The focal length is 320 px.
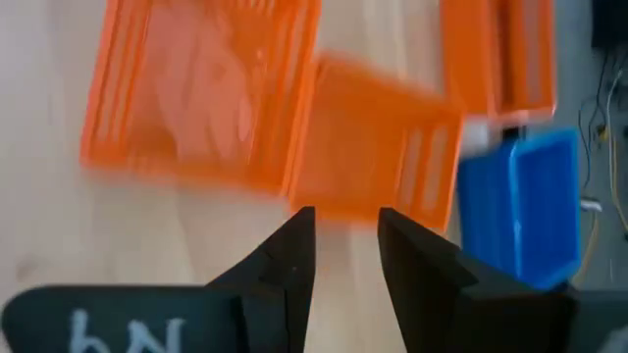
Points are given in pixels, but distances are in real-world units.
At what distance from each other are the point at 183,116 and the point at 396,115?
19.4cm

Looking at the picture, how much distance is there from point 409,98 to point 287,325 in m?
0.274

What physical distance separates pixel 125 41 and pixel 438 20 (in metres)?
0.308

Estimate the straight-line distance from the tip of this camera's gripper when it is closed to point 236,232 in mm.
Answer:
158

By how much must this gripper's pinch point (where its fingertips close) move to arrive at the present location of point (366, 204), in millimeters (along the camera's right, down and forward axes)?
(40, 7, 195)

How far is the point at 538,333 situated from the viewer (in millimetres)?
38

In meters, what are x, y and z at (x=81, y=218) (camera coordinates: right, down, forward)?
(-0.148, 0.026, 0.202)

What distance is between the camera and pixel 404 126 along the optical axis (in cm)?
32.5

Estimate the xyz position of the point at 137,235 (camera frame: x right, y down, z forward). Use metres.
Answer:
(-0.120, 0.040, 0.216)

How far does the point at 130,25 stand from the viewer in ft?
0.691

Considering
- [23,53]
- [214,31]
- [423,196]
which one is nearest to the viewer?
[23,53]

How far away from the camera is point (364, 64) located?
0.304 meters

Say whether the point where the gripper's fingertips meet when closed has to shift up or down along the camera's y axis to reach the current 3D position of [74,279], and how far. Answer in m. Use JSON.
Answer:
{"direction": "down", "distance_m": 0.047}

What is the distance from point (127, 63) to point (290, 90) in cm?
11.6

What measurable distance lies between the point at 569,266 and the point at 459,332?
0.407 m

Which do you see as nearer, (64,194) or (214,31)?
(64,194)

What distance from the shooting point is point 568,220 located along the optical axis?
13.85 inches

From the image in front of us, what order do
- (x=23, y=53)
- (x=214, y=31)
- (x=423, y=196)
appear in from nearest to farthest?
(x=23, y=53) → (x=214, y=31) → (x=423, y=196)

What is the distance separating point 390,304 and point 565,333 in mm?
311

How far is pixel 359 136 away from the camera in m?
0.300

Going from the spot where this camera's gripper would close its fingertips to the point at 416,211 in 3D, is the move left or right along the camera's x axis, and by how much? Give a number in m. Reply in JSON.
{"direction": "right", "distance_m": 0.091}

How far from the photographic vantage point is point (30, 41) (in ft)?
0.622

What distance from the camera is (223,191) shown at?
9.58 inches

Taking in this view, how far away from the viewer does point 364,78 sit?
276 mm

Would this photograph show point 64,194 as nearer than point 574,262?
Yes

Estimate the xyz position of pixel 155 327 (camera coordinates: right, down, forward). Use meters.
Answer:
(-0.017, 0.016, 0.035)

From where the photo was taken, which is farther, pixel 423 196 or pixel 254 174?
pixel 423 196
